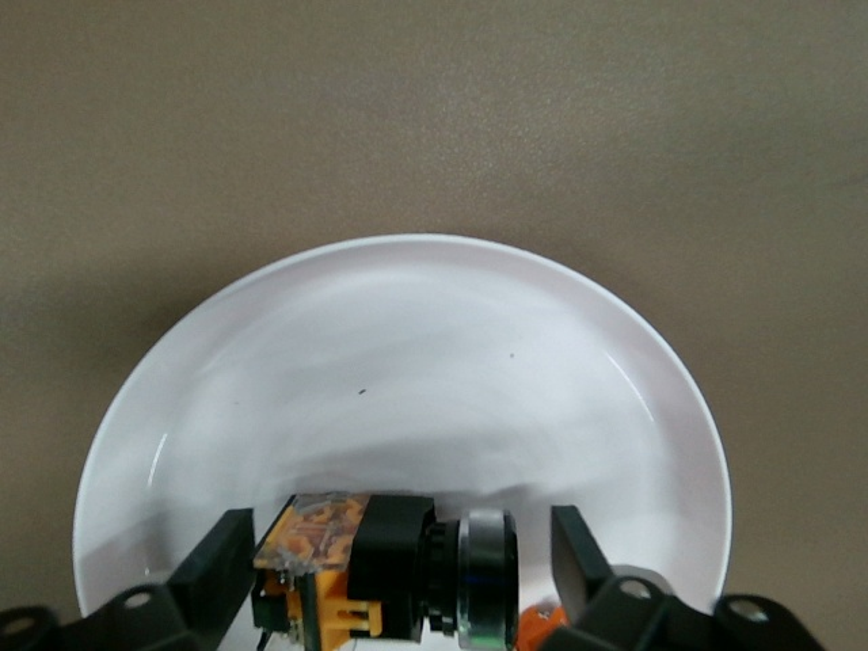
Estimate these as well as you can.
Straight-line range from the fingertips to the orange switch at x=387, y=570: thirty-five millimetres.
